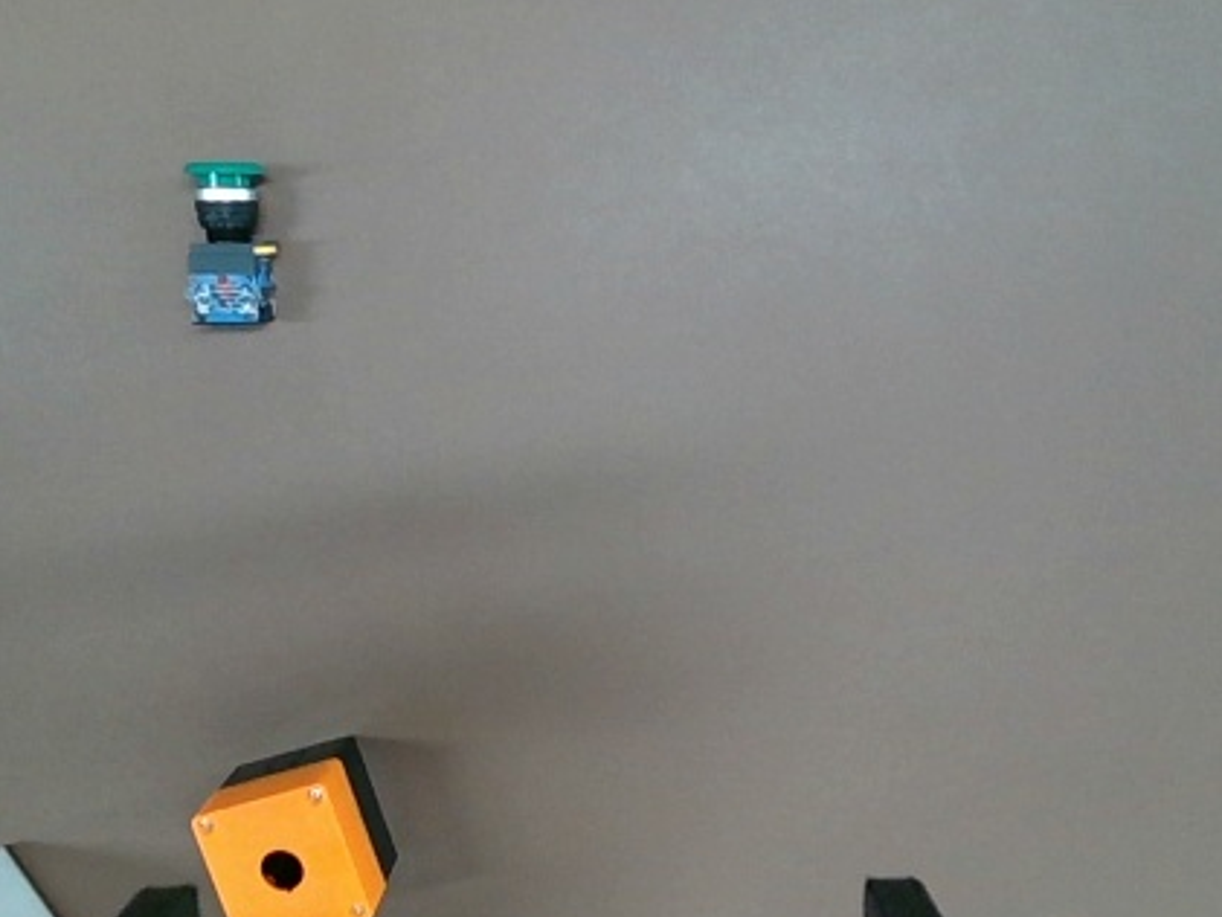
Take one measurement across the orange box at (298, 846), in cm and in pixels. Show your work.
True size ≈ 9.2 cm
Endpoints: (212, 876), (385, 818)
Size in pixels = √((385 - 212)² + (876 - 818)²) = 182 px
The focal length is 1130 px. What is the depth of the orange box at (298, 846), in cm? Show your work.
Distance = focal length × true size / size in pixels = 1130 × 9.2 / 182 = 57.1 cm
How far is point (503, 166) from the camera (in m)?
0.561
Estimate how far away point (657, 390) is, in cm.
57.7
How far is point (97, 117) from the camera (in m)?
0.562
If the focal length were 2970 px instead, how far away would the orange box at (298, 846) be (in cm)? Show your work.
Distance = focal length × true size / size in pixels = 2970 × 9.2 / 182 = 150.1 cm
